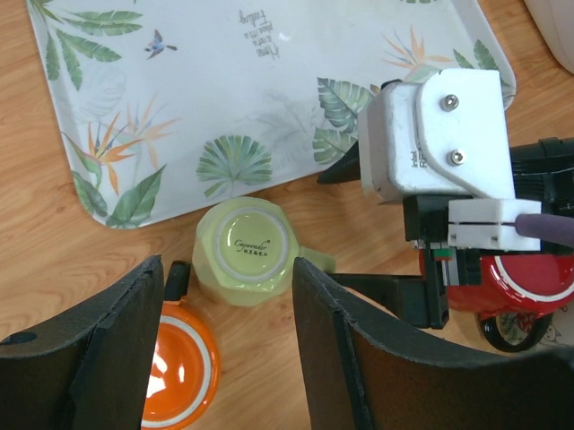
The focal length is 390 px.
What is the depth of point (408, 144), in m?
0.187
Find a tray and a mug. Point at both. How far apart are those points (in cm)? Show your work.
Tray: at (211, 93), depth ~ 38.0 cm
Mug: at (247, 250), depth ~ 24.6 cm
Offset across the image ~ 14.6 cm
Depth offset = 38.0 - 24.6 = 13.4 cm
Total distance = sqrt(offset across the image**2 + depth offset**2) = sqrt(14.6**2 + 13.4**2) = 19.8 cm
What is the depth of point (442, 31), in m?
0.415
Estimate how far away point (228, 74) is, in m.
0.385
